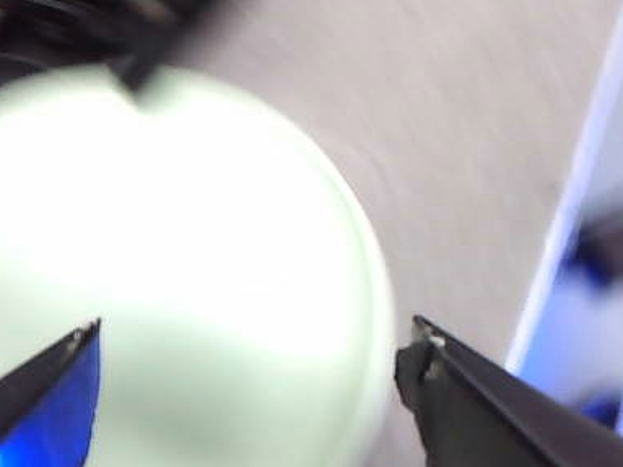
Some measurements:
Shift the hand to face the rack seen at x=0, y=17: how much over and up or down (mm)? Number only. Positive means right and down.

-159, -13

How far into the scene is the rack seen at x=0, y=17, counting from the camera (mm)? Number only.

465

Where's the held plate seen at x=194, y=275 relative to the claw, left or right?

left

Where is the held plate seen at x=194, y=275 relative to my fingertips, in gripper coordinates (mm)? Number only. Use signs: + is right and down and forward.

-24, 60, 146

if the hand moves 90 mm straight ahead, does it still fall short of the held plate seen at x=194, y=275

yes

